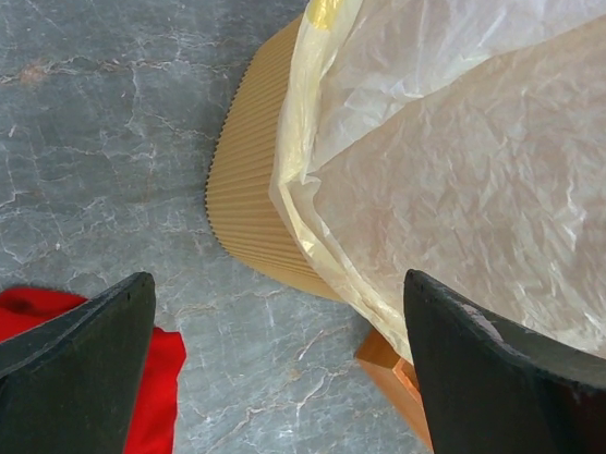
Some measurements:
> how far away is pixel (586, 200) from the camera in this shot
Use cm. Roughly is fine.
Maybe 12 cm.
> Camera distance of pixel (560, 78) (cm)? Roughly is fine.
It's 12 cm away.
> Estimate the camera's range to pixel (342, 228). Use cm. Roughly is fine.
I'd say 19 cm.
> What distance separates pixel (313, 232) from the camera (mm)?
It's about 194 mm away.
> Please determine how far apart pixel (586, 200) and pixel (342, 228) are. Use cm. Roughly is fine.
Roughly 9 cm in a straight line.
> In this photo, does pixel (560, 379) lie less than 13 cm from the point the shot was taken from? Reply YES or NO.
YES
